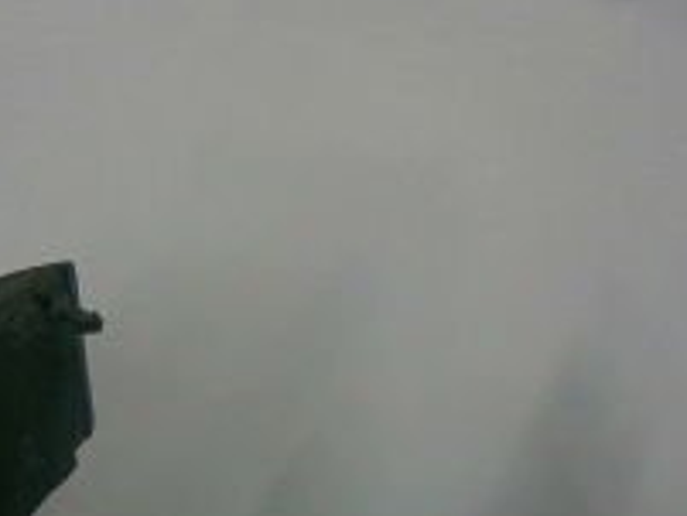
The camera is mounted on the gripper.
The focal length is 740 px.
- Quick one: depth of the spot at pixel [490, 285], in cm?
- Approximately 16.5 centimetres
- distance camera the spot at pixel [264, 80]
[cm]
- Approximately 19.6 centimetres
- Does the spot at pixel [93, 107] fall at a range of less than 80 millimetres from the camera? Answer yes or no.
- No
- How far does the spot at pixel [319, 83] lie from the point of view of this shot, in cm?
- Approximately 19.7 centimetres
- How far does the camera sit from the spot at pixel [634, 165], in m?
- Approximately 0.188 metres
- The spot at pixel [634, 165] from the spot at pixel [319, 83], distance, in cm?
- Approximately 8.5 centimetres
